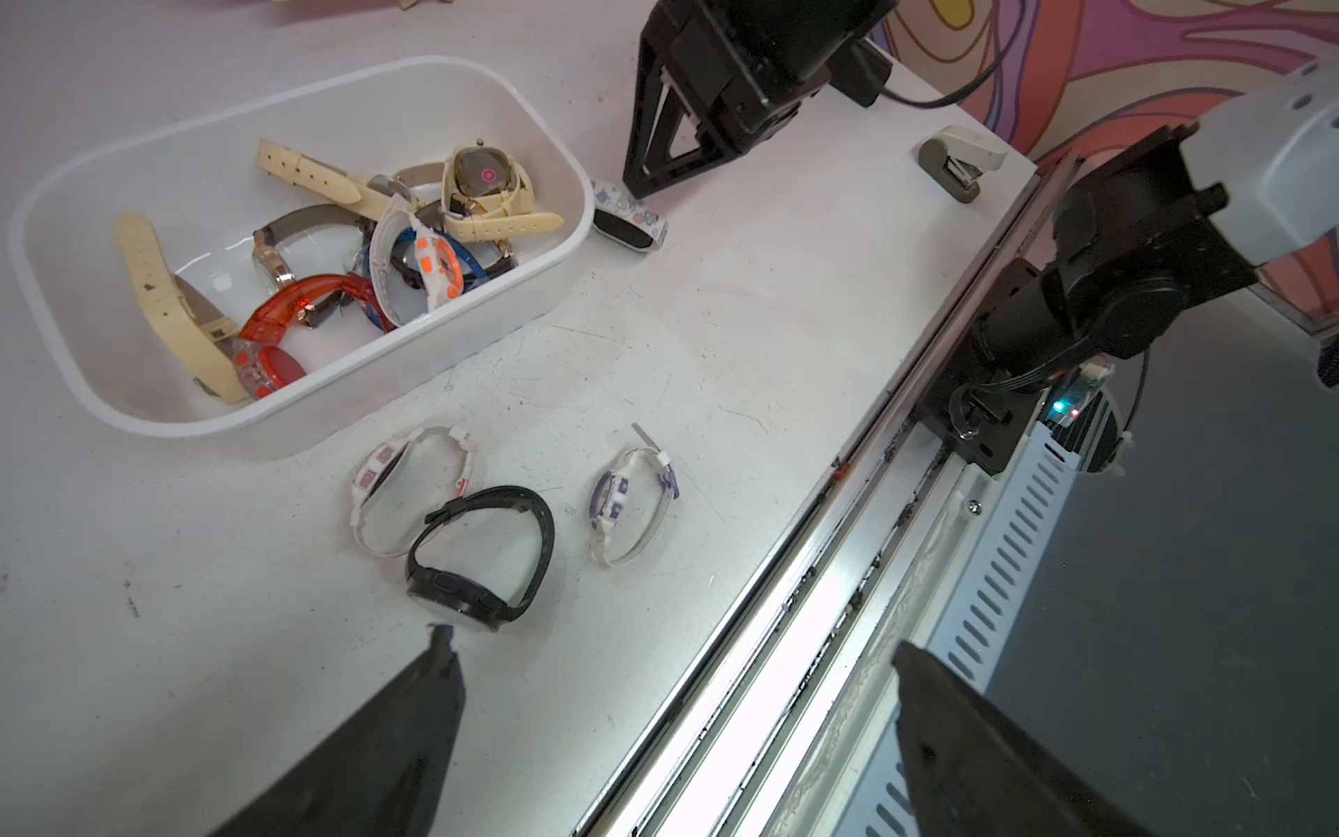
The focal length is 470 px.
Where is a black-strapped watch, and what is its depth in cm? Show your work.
Location: (443, 588)
Edge pixels: (457, 611), (507, 486)
Span in pixels = sqrt((507 - 457)^2 + (611 - 486)^2) = 135 px
Actual span ≈ 6.2 cm
Distance from the camera = focal length * actual span / span in pixels = 470 * 6.2 / 135 = 21.6 cm
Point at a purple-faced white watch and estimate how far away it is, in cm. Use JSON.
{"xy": [611, 486], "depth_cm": 24.6}
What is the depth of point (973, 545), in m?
0.301
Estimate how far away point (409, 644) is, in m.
0.228
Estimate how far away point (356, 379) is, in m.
0.224
